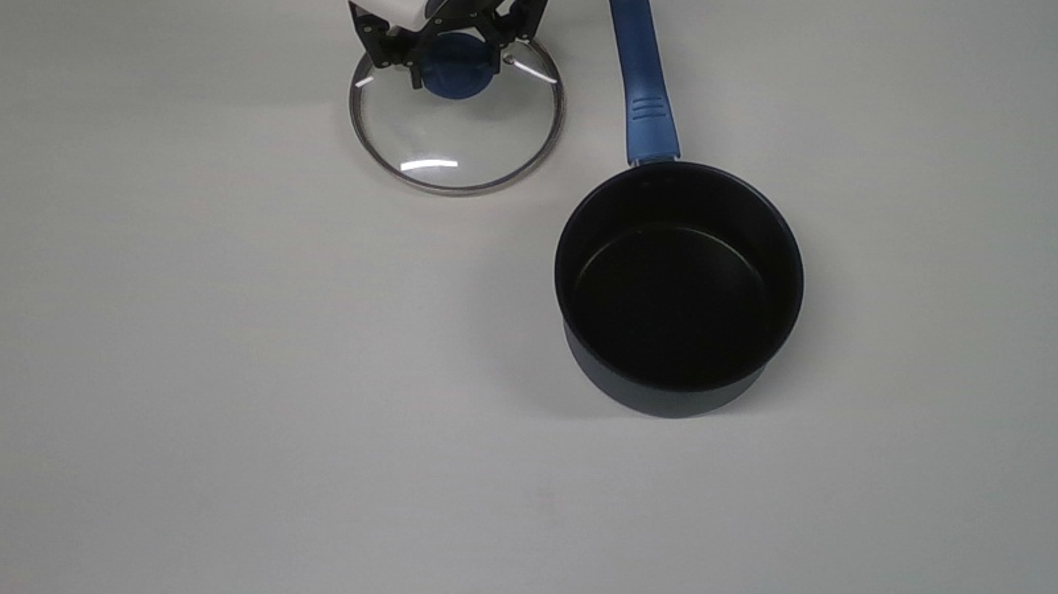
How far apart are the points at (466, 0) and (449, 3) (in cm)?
1.2
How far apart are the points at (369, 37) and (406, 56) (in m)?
0.040
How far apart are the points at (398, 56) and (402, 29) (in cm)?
2.0
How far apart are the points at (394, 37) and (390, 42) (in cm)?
0.6
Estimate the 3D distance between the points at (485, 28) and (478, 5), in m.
0.060
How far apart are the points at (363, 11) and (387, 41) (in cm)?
5.0
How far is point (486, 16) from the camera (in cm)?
84.3
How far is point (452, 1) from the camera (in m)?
0.779
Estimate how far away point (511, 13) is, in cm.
88.7
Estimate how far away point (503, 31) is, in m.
0.884
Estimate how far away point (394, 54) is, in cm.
87.0
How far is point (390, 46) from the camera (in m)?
0.866
